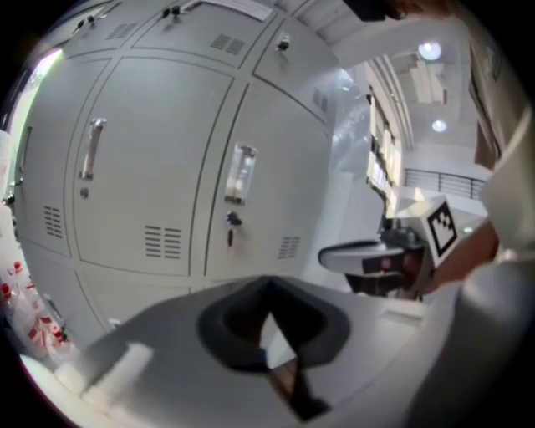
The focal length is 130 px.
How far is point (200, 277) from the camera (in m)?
0.236
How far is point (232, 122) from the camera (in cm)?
19.9
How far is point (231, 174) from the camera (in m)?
0.217
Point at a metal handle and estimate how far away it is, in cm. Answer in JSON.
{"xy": [240, 175], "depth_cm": 22.5}
